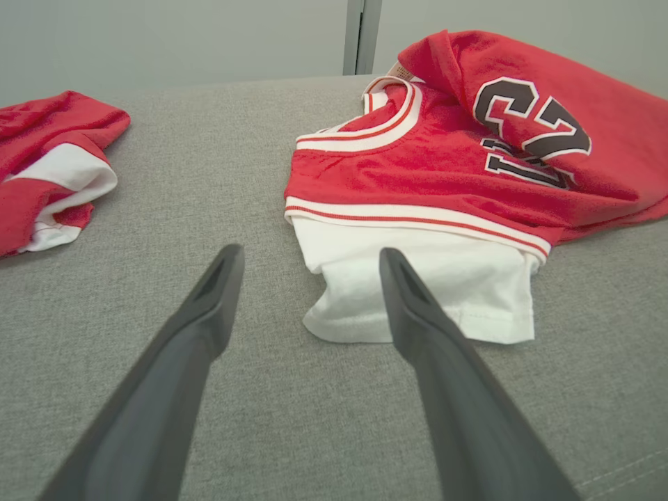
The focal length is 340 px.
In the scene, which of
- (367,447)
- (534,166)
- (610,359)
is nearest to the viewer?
(367,447)

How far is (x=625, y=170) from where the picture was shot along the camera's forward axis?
24.4 cm

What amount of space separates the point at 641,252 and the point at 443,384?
0.249m

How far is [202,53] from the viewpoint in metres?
0.674

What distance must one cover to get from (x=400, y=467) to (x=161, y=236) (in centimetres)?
17.8

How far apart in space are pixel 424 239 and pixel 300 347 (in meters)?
0.094

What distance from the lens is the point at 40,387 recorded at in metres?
0.141

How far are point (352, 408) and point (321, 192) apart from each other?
13.1 centimetres

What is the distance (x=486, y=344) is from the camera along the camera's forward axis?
0.606 ft

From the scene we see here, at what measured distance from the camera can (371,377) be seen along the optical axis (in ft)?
0.548

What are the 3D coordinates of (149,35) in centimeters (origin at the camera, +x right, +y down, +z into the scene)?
(-36.3, -42.9, 62.0)

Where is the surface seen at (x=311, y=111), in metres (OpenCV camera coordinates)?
(-0.022, -0.139, 0.335)

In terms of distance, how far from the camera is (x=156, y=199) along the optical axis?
0.737ft

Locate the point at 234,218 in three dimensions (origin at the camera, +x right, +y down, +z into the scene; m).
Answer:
(-0.065, -0.021, 0.219)

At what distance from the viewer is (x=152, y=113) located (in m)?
0.321

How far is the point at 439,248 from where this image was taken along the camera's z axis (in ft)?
0.635

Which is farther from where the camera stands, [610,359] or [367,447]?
[610,359]

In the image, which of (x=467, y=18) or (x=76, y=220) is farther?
(x=467, y=18)

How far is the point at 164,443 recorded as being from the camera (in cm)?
6.0

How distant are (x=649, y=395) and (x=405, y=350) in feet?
0.600

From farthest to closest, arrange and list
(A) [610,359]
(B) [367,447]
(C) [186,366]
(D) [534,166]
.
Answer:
(D) [534,166], (A) [610,359], (B) [367,447], (C) [186,366]

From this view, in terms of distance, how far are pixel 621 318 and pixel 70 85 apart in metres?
0.905

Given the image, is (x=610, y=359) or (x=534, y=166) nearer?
(x=610, y=359)
